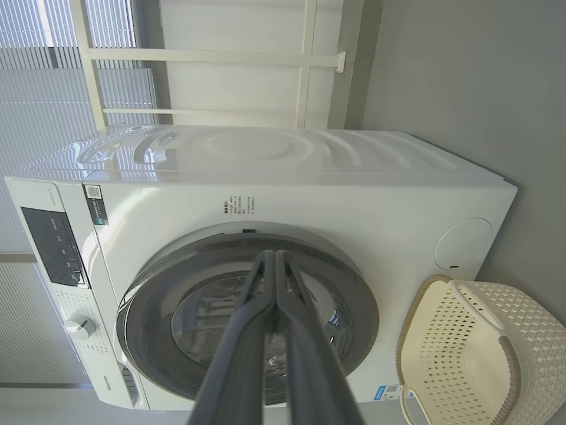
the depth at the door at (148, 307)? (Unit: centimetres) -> 43.7 centimetres.
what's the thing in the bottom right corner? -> cream perforated plastic basket
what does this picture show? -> A sideways view of a white front-loading washing machine beside a railing, with a cream basket next to it and a gripper in front of its door.
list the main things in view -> washing machine, plastic basket, railing, gripper, grey floor
